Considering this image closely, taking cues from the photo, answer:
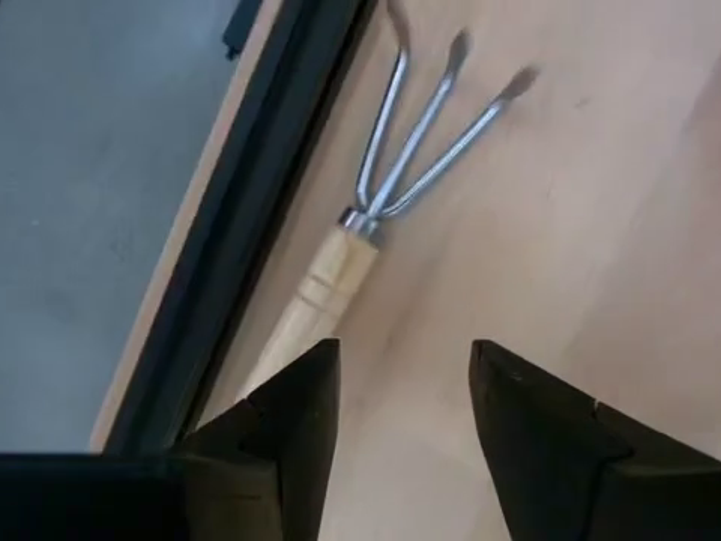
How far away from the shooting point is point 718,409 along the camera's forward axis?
137 mm

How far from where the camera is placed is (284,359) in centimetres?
14.9

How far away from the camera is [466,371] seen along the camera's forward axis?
0.152 m

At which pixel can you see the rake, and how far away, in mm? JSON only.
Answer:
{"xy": [392, 173], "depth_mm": 152}

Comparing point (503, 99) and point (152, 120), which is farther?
point (152, 120)

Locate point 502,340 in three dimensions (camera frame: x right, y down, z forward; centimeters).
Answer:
(4.4, 2.2, 14.9)

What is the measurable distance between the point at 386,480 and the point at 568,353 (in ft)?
0.231

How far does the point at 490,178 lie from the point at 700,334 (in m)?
0.075

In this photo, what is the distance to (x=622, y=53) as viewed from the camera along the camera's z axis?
140mm

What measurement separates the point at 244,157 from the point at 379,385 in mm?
84

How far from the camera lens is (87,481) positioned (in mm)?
35

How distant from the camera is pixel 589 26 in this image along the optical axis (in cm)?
14.1

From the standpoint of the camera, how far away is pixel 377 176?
155 millimetres

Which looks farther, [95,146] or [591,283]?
[95,146]

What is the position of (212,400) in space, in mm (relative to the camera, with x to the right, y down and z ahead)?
(-50, 44, 164)

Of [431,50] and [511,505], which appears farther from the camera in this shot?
[431,50]

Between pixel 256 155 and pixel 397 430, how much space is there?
0.098 m

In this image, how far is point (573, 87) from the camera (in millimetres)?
143
